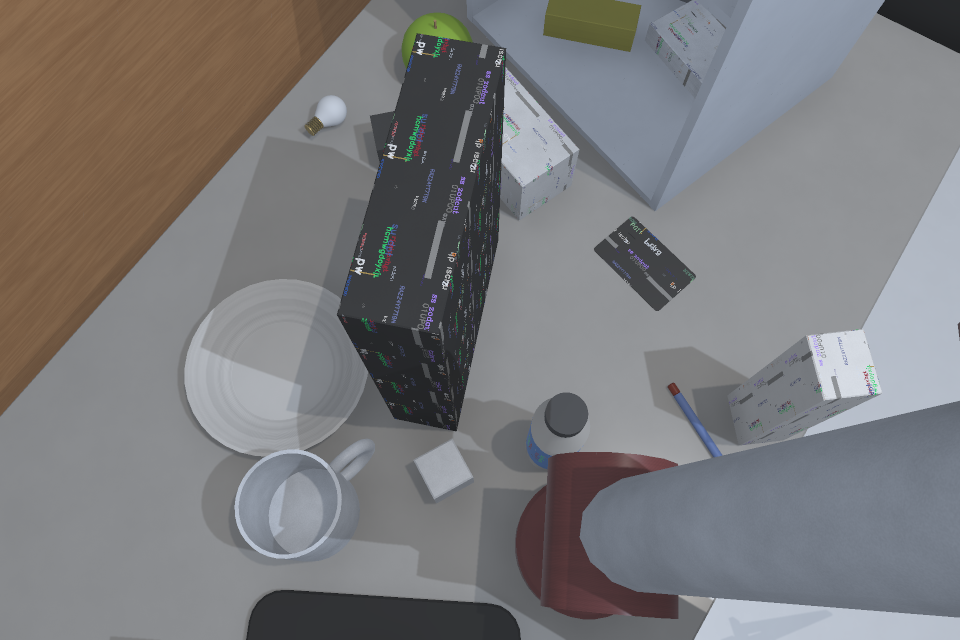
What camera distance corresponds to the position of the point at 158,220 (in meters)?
0.98

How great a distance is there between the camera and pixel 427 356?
1.483 ft

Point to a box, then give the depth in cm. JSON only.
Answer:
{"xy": [805, 387], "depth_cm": 52.1}

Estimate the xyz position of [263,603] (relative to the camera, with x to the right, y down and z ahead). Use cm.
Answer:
(-17.6, 23.0, 61.4)

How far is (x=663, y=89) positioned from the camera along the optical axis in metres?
0.77

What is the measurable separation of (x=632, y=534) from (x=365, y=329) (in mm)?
181

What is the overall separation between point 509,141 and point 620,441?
287 millimetres

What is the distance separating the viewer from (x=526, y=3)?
2.658 ft

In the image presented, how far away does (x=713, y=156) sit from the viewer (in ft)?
2.36

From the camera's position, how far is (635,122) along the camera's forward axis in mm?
761

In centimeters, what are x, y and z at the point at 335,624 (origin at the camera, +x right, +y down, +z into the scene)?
(-11.6, 24.5, 60.9)

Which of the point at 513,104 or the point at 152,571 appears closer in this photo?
the point at 152,571

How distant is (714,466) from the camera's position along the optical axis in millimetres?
341

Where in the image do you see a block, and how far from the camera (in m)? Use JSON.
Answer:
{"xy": [593, 22], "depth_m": 0.762}

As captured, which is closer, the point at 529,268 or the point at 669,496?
the point at 669,496

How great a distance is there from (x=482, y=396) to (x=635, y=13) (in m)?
0.42

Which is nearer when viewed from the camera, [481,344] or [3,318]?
[481,344]

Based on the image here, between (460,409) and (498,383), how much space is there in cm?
4.5

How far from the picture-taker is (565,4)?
0.77 meters
